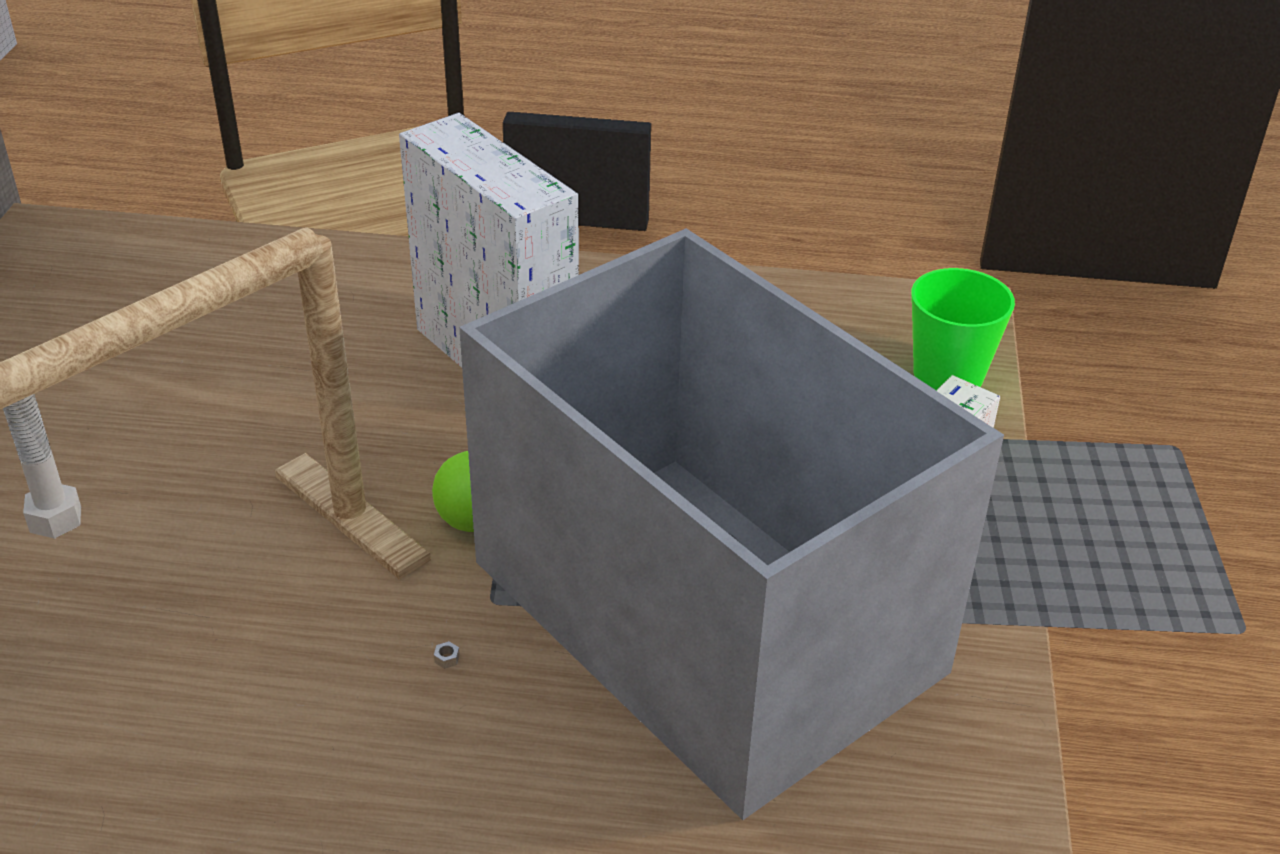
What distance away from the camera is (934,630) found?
1017 millimetres

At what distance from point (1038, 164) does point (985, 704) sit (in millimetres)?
2085

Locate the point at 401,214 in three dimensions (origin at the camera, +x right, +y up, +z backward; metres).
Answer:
(-0.373, 0.333, -2.371)

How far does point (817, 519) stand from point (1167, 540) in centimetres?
29.0

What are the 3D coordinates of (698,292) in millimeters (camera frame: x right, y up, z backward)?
(43, 99, -1117)

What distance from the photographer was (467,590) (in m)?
1.128

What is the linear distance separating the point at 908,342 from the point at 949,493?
470 millimetres

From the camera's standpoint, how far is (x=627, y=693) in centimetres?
103.4

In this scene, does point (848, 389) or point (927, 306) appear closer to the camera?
point (848, 389)

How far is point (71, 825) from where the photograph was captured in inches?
37.90

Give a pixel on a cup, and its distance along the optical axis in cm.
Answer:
(956, 341), 126.9 cm

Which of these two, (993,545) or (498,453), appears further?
(993,545)

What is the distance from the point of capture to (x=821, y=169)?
3.414 m

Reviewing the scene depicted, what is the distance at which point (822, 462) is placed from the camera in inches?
42.56

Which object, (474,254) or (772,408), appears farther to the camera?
(474,254)

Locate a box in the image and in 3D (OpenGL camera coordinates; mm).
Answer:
(480, 227), at (-127, 159, -1204)

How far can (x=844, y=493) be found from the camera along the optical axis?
42.33 inches

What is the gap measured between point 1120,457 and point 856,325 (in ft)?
0.888

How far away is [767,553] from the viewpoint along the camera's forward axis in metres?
1.159
